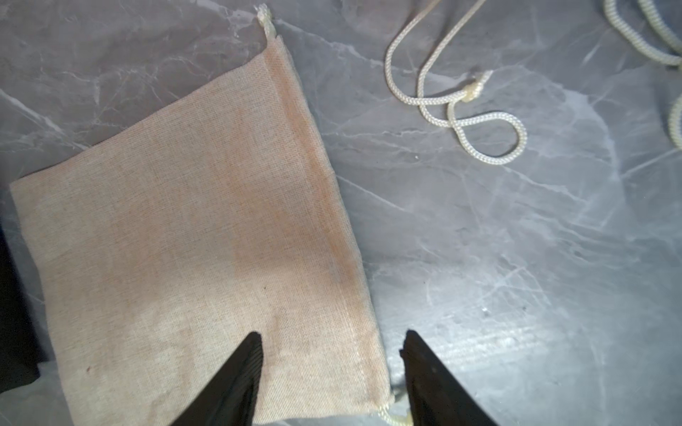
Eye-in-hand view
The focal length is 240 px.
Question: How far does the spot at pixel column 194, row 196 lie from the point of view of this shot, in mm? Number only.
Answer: 168

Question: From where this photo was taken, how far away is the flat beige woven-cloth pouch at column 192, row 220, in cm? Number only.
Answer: 16.8

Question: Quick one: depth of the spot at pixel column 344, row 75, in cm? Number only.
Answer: 15.2

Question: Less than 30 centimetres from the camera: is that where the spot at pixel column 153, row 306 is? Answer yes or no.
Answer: Yes.

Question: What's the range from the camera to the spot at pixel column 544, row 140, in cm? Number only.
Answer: 13.5

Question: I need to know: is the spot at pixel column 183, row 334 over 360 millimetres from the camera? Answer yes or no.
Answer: No.

